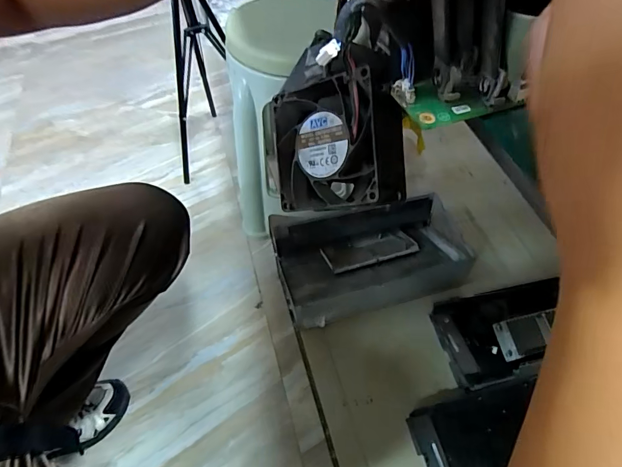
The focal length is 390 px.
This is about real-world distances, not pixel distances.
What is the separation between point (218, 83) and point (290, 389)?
1161 millimetres

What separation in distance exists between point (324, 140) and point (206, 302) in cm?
77.7

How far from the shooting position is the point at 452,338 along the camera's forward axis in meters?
0.85

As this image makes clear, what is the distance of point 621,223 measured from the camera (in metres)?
0.08

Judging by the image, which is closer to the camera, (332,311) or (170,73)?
(332,311)

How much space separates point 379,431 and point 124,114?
1280mm

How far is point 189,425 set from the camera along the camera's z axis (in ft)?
2.58

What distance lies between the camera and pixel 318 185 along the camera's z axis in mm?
264

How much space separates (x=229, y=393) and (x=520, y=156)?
0.80 m

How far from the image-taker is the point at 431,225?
3.446ft

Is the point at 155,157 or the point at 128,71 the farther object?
the point at 128,71

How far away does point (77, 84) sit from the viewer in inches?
60.83

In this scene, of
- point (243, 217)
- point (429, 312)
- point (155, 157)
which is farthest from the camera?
point (155, 157)

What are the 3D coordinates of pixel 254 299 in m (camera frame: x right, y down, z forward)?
(-0.128, 0.161, 0.952)

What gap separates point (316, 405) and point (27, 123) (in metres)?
1.28

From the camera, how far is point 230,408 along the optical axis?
80.5 cm

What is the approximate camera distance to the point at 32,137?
4.448ft

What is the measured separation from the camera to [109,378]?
0.84m

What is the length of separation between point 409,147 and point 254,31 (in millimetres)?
670

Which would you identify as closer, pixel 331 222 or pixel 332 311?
pixel 332 311

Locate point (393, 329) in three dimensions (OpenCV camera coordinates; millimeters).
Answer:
(195, 227, 888)

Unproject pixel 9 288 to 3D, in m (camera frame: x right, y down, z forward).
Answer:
(-0.340, 0.067, 0.501)

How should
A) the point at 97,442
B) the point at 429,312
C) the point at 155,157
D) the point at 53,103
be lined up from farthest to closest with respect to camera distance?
the point at 53,103 > the point at 155,157 > the point at 429,312 > the point at 97,442
